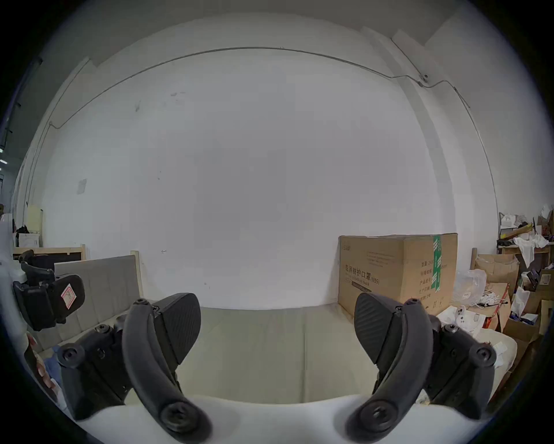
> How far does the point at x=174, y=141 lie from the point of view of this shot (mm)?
Around 1038 millimetres.
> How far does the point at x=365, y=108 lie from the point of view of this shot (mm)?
Around 1206 millimetres.
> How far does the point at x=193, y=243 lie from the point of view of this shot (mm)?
Around 1008 millimetres.
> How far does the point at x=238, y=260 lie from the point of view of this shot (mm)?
Around 1030 millimetres.
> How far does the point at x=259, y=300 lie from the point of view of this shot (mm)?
Around 1022 millimetres.
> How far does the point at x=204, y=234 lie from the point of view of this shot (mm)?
Around 1020 millimetres.
